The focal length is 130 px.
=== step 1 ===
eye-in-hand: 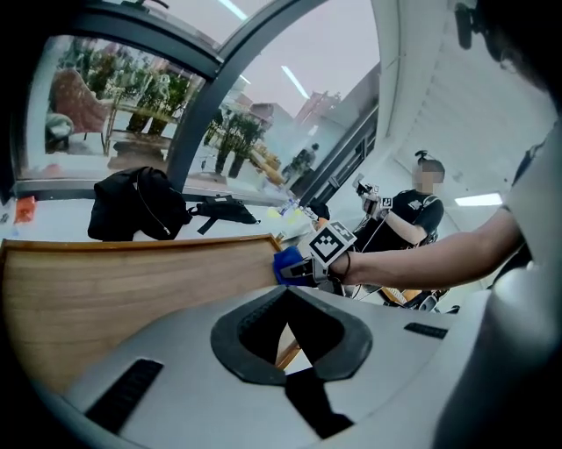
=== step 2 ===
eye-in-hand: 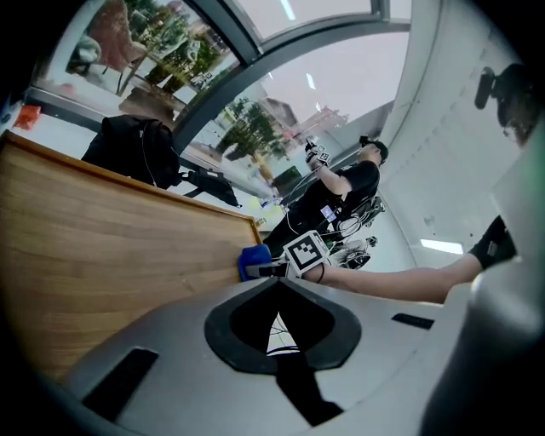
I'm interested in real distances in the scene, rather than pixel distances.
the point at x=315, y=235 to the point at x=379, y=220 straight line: 3.463 m
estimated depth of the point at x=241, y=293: 0.075 m
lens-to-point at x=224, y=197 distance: 0.840 m
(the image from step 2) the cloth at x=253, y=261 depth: 0.302 m
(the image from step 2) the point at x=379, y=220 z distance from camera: 2.663 m
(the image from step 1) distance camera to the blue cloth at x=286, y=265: 0.331 m
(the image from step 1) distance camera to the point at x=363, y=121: 1.344 m
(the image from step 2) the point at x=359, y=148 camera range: 1.548 m
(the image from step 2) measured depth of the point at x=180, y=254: 0.194 m
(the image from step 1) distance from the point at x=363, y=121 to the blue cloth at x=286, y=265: 2.064 m
